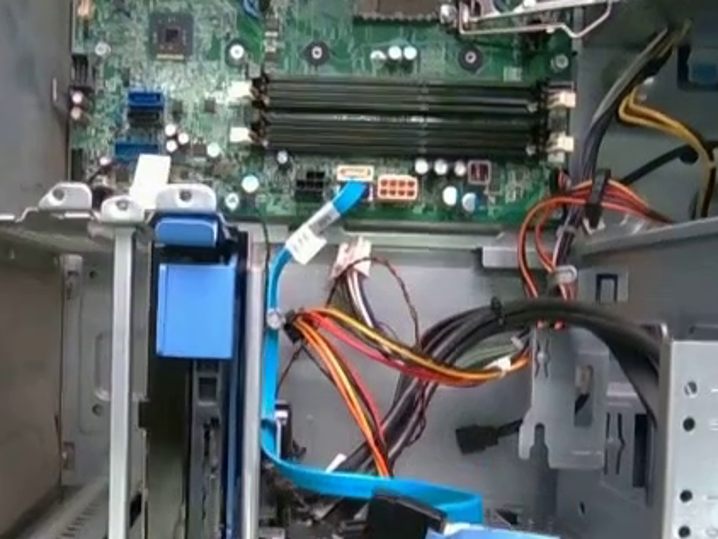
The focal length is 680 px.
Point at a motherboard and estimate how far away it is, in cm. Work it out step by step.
Location: (274, 43)
Edge pixels: (74, 63), (572, 63)
Apparent size = 572 - 74 = 498 px
Real size ≈ 24.2 cm
Distance from the camera = focal length * real size / apparent size = 680 * 24.2 / 498 = 33.0 cm
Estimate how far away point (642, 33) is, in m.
0.322
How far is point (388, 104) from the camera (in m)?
0.322
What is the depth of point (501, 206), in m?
0.330
